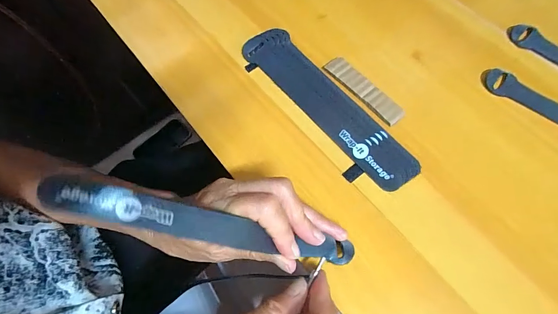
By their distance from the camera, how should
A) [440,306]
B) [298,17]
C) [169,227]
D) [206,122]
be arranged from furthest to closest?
1. [298,17]
2. [206,122]
3. [440,306]
4. [169,227]

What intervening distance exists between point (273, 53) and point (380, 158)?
151 mm

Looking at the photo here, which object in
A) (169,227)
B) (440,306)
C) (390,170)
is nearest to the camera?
(169,227)

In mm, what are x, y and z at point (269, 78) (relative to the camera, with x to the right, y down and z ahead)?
(-9, -78, 310)

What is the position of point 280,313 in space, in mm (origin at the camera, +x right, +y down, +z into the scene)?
(1, 100, 200)

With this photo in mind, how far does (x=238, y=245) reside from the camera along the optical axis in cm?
20.1

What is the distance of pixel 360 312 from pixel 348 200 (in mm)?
83

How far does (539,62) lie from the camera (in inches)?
11.89

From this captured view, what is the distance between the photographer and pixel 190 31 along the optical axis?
346 millimetres

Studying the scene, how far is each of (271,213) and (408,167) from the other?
129mm

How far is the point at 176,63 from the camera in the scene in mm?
327

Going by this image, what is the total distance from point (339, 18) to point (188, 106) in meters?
0.189

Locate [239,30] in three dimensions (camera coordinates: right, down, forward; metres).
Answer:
(-0.042, -0.137, 0.339)

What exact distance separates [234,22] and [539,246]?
0.355 meters

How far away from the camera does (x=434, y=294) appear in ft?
0.750

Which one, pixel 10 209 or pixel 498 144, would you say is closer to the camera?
pixel 10 209

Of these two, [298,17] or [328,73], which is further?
[298,17]

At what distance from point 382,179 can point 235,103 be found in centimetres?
15.2

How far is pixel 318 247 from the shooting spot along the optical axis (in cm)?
22.6

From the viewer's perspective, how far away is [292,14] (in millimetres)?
342

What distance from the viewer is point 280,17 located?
343mm

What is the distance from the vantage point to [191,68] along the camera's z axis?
1.061 feet

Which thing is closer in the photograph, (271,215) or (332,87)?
(271,215)
